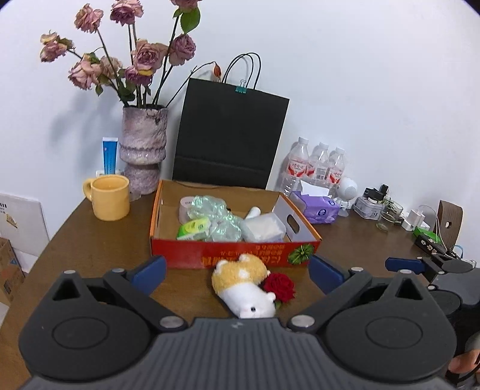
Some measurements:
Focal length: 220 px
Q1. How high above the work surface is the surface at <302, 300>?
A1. Approx. 0.0 cm

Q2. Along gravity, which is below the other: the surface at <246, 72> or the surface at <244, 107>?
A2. The surface at <244, 107>

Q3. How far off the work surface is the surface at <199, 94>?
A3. Approx. 29.1 cm

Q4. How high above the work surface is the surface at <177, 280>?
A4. Approx. 0.0 cm

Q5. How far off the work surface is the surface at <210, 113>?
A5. Approx. 24.9 cm

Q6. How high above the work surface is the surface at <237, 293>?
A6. Approx. 4.7 cm

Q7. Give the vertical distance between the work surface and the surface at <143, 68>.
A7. Approx. 33.6 cm

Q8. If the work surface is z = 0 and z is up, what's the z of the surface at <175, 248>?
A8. Approx. 5.5 cm

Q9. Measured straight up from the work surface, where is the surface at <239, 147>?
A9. Approx. 17.7 cm

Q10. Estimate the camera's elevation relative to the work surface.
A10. Approx. 29.9 cm

